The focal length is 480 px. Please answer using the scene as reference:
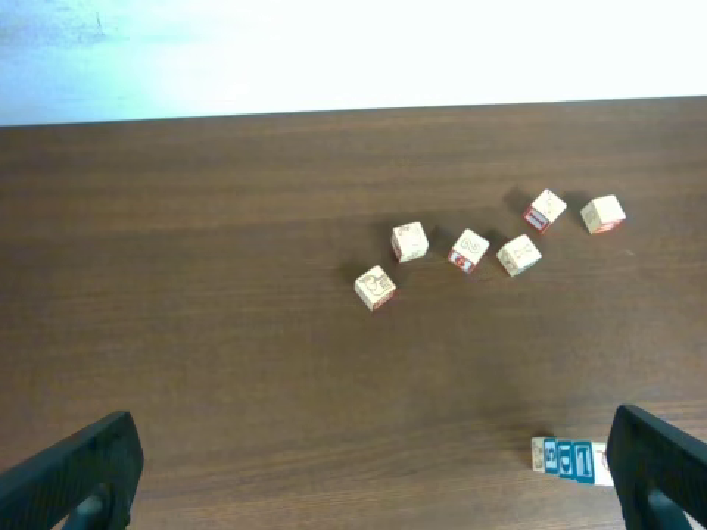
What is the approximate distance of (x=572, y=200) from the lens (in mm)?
564

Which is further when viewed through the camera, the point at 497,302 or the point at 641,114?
the point at 641,114

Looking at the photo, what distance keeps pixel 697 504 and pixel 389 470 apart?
41.3cm

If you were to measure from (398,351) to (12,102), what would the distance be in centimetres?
50.4

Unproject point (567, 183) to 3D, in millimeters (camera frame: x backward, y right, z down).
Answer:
(-573, 264, -101)

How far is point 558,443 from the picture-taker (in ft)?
1.306

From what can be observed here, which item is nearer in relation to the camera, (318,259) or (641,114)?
(318,259)

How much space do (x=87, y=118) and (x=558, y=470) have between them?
62.7 cm

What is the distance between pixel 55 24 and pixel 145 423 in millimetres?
383

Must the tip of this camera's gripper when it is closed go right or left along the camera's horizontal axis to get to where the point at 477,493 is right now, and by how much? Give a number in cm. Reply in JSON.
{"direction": "right", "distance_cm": 11.3}

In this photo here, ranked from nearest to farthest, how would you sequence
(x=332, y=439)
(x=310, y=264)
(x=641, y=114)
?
(x=332, y=439) < (x=310, y=264) < (x=641, y=114)

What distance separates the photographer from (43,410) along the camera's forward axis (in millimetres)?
461

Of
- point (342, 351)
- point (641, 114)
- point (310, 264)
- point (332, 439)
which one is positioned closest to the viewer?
point (332, 439)

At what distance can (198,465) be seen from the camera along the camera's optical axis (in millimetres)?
446

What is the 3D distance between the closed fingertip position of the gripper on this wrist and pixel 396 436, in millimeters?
389

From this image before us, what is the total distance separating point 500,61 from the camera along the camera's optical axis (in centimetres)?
54.6

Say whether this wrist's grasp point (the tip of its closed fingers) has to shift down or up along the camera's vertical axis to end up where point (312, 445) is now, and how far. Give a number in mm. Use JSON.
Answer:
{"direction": "down", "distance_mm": 137}

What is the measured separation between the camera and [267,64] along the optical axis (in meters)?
0.522

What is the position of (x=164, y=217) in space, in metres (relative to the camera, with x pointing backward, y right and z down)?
(-0.540, -0.209, -0.053)

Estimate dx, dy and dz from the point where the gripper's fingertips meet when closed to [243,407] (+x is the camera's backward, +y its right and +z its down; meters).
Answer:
(-0.372, -0.109, 0.103)

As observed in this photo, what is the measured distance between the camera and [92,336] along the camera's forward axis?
1.604 feet

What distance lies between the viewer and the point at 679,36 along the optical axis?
1.727 ft

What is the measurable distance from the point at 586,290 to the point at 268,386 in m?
0.359

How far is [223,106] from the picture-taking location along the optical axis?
1.910 ft

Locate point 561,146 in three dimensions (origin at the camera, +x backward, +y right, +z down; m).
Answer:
(-0.593, 0.266, -0.151)

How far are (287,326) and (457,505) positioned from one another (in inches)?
9.34

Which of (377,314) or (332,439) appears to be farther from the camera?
(377,314)
